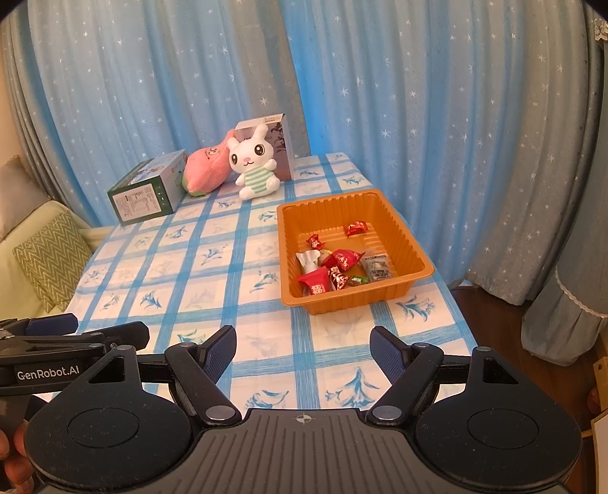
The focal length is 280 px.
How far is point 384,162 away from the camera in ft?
3.084

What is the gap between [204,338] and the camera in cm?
42.3

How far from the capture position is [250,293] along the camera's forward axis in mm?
486

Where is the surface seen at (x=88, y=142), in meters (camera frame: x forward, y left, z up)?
(1.036, 1.086, 0.611)

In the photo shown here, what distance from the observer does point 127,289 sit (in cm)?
54.0

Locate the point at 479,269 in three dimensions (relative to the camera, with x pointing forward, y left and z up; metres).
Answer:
(1.228, -0.878, -0.031)

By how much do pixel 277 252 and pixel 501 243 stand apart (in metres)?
1.093

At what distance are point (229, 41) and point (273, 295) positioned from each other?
0.885m

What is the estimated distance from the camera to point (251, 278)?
0.513 meters

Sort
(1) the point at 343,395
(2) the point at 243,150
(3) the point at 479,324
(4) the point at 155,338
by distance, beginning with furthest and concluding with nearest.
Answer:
(3) the point at 479,324, (2) the point at 243,150, (4) the point at 155,338, (1) the point at 343,395

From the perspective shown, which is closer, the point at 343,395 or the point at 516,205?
the point at 343,395

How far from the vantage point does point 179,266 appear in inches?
22.57

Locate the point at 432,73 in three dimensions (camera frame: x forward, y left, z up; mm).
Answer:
(679, -404, 593)

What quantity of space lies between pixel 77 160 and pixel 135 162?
446mm

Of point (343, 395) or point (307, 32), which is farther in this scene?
point (307, 32)

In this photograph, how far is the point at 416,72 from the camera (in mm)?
680

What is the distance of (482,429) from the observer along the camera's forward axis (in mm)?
45

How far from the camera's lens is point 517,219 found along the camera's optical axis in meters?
0.967

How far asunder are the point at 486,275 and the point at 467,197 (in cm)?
49.0

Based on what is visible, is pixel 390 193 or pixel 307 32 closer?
pixel 307 32

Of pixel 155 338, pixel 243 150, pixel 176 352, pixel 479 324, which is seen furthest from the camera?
pixel 479 324

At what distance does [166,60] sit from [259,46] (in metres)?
0.423

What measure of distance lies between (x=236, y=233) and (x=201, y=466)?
0.616 m
